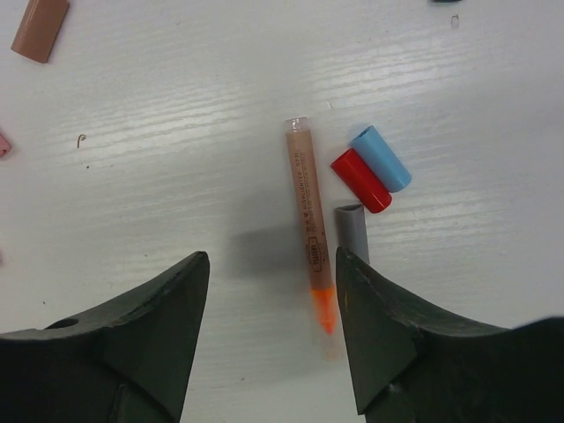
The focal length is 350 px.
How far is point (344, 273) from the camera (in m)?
0.127
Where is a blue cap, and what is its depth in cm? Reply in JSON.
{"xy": [381, 159], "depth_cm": 15.2}
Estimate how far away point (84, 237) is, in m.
0.174
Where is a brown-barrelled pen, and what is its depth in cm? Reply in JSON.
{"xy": [308, 225], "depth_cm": 16.6}
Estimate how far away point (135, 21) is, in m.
0.150
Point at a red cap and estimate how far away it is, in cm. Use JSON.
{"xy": [361, 181], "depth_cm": 15.5}
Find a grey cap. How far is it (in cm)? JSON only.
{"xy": [352, 231], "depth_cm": 16.2}
